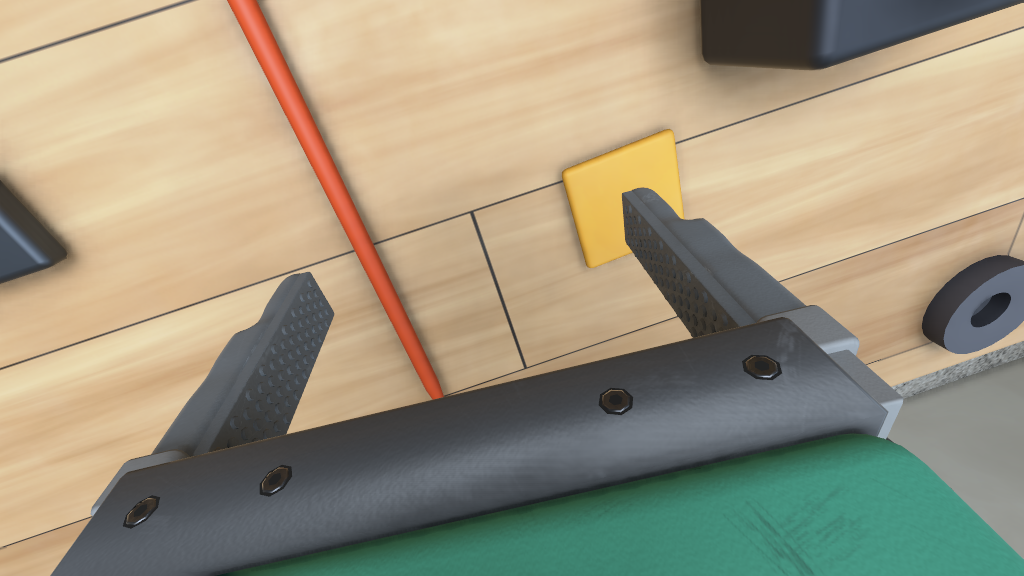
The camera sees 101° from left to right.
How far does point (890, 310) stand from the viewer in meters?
0.39

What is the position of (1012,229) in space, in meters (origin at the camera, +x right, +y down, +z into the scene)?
(0.433, -0.051, 0.365)

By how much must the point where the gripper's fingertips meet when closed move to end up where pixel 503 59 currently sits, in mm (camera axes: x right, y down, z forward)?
(10, -114, 80)

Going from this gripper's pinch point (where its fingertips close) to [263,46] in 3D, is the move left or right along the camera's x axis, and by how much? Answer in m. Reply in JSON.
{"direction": "left", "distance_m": 0.103}

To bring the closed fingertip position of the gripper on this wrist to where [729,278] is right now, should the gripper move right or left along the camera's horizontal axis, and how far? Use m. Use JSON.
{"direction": "right", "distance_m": 0.063}

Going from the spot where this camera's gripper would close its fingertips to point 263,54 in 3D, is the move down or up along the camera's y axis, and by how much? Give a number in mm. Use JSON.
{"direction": "up", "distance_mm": 100}

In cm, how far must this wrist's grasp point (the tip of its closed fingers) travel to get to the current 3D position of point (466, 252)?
13.3

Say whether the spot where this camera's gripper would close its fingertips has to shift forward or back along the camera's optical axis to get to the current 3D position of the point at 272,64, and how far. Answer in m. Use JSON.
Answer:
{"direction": "forward", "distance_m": 0.052}

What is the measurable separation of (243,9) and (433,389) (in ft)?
0.82

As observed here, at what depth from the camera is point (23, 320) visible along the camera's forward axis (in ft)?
0.83

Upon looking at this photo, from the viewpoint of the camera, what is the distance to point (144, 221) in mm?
238

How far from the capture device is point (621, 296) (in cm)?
32.4

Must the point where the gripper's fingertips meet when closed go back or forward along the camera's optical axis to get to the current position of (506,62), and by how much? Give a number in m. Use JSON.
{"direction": "forward", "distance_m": 0.080}

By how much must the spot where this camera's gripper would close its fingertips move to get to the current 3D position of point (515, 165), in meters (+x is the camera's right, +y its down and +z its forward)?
(0.017, -0.064, 0.109)

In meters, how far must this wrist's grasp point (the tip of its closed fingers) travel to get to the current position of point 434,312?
0.16

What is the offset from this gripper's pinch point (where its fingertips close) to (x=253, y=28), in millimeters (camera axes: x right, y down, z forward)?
(-105, -109, 44)

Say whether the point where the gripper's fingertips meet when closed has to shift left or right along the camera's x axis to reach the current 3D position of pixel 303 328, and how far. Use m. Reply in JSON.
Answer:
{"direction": "left", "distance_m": 0.052}

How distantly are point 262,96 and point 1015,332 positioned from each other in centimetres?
70.5

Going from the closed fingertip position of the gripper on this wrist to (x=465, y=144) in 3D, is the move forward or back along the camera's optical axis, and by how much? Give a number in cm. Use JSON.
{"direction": "forward", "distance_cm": 9.8}
